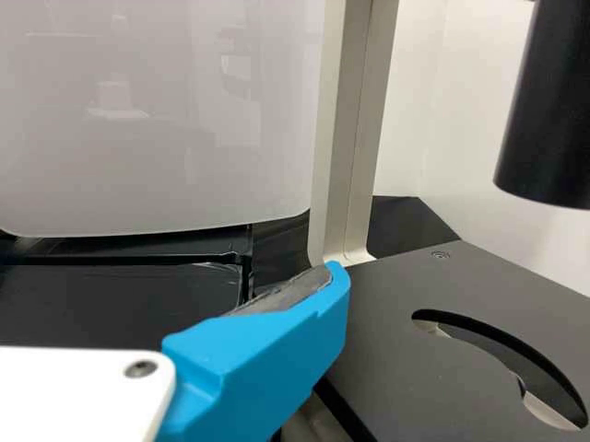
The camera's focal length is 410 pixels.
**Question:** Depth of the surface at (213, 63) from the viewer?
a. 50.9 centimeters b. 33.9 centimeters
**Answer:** b. 33.9 centimeters

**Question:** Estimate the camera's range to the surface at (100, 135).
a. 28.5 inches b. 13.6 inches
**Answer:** b. 13.6 inches

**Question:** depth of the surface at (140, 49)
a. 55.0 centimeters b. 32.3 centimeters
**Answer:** b. 32.3 centimeters

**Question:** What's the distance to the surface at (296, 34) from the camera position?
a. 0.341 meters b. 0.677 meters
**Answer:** a. 0.341 meters

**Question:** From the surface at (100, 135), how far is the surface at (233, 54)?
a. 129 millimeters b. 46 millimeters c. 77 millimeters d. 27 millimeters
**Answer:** a. 129 millimeters

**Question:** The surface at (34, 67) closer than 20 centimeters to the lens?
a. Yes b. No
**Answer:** b. No

